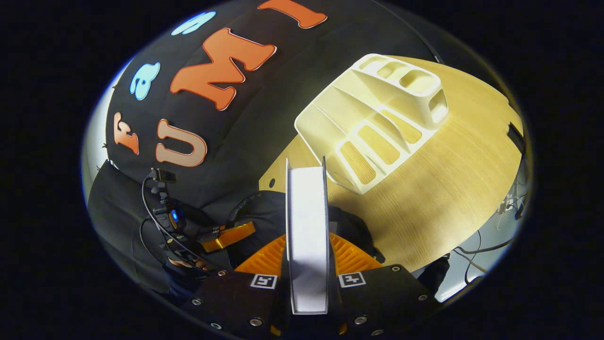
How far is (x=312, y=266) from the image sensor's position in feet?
0.33

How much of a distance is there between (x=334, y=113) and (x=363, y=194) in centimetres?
25.6

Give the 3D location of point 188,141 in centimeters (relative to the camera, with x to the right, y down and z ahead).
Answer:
(-54.7, -17.3, 55.1)

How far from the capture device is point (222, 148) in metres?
0.66

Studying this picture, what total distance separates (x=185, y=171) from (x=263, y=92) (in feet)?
2.09

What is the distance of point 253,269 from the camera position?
0.254ft

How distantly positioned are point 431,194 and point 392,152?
0.15 metres

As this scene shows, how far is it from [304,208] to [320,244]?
3.7 centimetres

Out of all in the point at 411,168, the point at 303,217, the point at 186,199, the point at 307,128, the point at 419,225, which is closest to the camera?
the point at 303,217

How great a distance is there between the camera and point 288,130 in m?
0.70

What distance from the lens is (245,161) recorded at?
0.78 meters

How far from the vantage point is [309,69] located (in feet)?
1.52

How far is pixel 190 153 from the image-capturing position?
60.6cm

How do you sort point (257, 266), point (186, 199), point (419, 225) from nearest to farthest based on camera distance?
point (257, 266)
point (419, 225)
point (186, 199)

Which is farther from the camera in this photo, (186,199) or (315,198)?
(186,199)

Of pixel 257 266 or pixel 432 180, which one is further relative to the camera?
pixel 432 180

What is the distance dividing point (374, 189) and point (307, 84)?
0.52 m

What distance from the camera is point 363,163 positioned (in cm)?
38.7

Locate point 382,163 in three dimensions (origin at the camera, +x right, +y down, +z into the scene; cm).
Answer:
(19.5, -3.1, 33.7)

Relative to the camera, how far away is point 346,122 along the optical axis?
415 mm

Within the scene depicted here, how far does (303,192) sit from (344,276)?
0.08 m

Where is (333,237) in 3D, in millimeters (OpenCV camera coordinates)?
(28, 65, 125)

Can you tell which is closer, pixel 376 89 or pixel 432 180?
pixel 432 180
